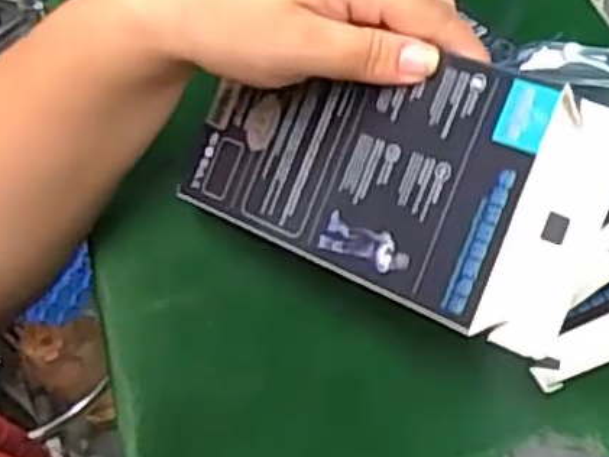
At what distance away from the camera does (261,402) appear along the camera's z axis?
1.282ft

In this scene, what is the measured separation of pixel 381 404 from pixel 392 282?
0.214 ft

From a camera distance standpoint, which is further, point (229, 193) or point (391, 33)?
point (229, 193)

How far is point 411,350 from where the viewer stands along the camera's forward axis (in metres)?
0.387

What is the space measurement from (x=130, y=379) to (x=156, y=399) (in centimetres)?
1.7

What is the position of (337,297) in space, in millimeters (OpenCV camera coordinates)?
(16, 31, 413)

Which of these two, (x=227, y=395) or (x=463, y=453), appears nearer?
(x=463, y=453)

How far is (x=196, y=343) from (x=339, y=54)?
151 mm

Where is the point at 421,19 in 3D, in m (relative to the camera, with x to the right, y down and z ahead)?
(0.044, -0.079, 0.341)

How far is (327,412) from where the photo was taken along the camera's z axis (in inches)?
14.97

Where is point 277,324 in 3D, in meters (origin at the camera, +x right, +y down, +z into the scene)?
(-0.011, 0.043, 0.411)

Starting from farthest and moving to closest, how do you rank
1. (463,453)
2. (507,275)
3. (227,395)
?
(227,395) > (463,453) > (507,275)

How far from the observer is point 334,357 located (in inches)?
15.57

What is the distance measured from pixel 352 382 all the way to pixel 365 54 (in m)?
0.139

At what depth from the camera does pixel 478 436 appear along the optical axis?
14.04 inches

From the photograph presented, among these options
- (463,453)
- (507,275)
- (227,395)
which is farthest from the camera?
(227,395)

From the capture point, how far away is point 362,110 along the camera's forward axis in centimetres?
36.2

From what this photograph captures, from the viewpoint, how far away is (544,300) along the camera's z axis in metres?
0.318

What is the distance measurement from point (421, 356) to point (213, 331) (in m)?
0.095

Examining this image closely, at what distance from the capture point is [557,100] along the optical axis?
309mm

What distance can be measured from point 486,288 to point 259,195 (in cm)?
11.8

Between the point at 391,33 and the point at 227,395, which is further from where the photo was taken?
the point at 227,395

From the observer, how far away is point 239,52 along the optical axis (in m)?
0.338
